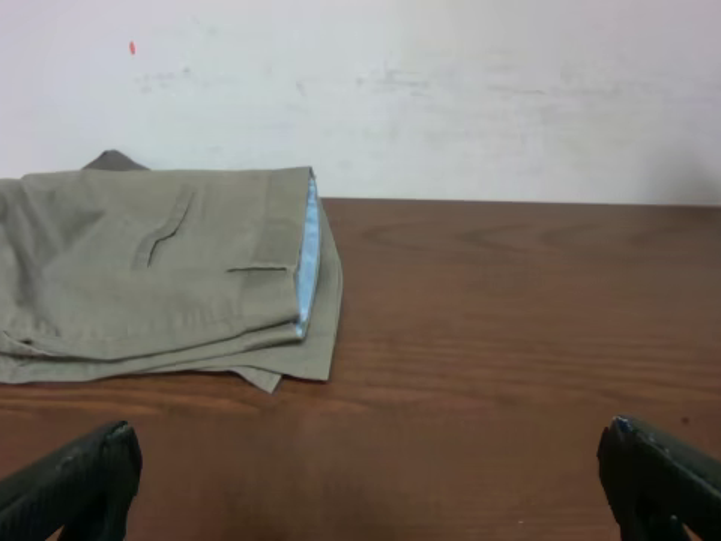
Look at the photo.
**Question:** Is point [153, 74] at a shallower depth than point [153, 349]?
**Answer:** No.

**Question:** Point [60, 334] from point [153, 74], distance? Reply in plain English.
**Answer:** I get 32.3 cm.

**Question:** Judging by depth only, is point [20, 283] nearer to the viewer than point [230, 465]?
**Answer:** No.

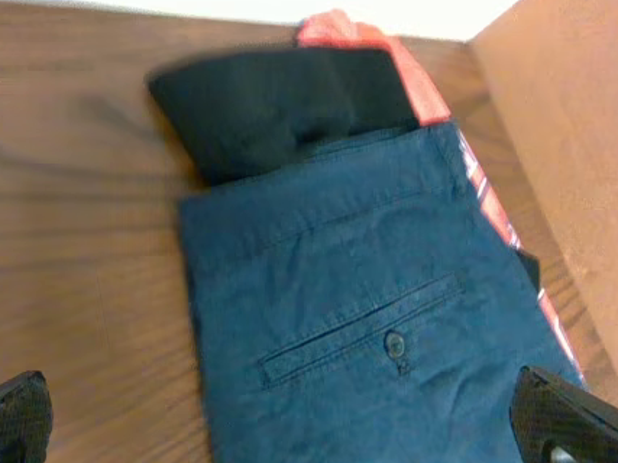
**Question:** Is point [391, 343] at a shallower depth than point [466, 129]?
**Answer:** Yes.

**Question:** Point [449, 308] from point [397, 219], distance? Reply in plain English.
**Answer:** I get 5.9 cm.

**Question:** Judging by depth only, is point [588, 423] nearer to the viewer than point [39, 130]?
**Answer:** Yes.

